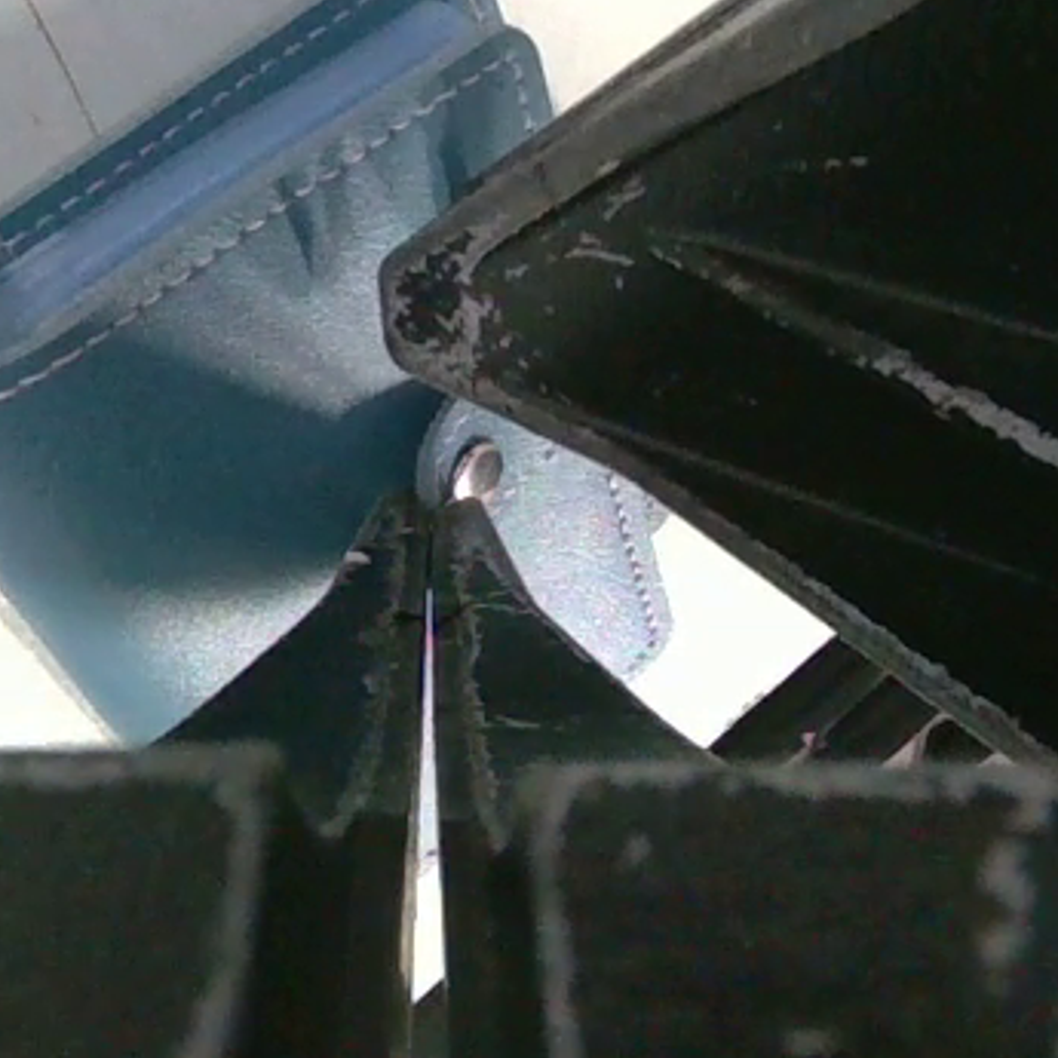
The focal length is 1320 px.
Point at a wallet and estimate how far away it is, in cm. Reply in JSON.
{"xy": [127, 384], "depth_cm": 12.0}
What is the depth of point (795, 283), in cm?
9.6
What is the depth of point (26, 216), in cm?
12.5
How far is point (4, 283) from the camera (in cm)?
12.2
